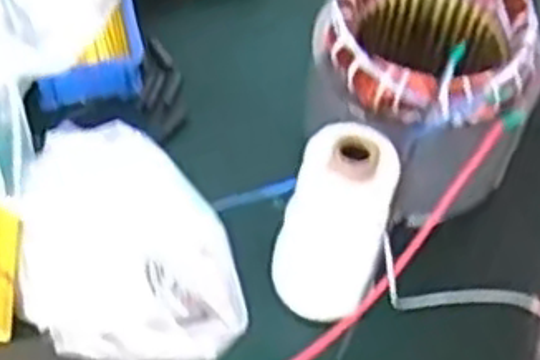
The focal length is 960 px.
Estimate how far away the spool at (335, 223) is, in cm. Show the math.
Opposite edges: (365, 125), (307, 320)
True size ≈ 13.3 cm
Apparent size = √((365 − 307)² + (320 − 125)²) = 203 px
Depth = focal length × true size ÷ apparent size = 960 × 13.3 ÷ 203 = 62.9 cm
